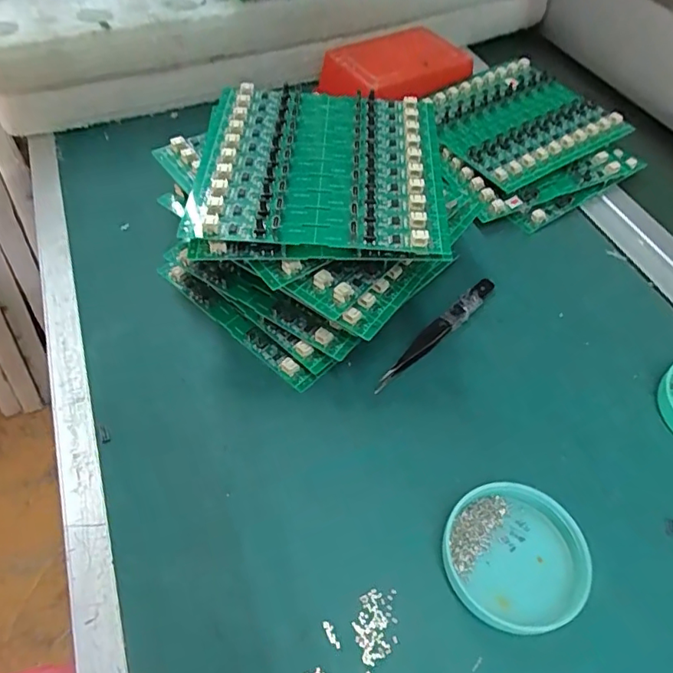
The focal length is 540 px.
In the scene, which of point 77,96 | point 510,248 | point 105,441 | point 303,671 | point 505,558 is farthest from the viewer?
point 77,96

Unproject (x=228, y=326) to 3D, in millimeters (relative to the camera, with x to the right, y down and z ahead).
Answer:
(-67, -6, 337)

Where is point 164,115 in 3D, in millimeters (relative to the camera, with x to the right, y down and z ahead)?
(-157, -202, 496)

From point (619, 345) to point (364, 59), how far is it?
1.094ft

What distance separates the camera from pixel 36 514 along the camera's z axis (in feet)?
3.37

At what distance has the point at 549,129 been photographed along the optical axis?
44.4 cm

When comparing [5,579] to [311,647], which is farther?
[5,579]

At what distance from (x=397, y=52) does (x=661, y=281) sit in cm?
30.2

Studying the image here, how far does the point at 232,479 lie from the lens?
0.28 m

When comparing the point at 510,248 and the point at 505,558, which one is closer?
the point at 505,558

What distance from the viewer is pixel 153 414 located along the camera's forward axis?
29.8 centimetres

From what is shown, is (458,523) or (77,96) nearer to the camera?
(458,523)

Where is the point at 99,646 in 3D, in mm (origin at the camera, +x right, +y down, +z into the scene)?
(-100, 131, 230)

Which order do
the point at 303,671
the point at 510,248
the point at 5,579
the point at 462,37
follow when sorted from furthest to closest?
the point at 5,579 > the point at 462,37 > the point at 510,248 > the point at 303,671

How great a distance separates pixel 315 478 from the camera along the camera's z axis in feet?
0.93

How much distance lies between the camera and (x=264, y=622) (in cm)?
23.8

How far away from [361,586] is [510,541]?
0.249 ft

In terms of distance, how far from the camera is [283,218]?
0.921ft

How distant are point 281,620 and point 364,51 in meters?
0.48

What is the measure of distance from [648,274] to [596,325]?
7.0 centimetres

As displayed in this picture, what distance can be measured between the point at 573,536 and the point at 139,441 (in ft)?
0.73

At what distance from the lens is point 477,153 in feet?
1.39

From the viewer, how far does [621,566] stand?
0.847 feet
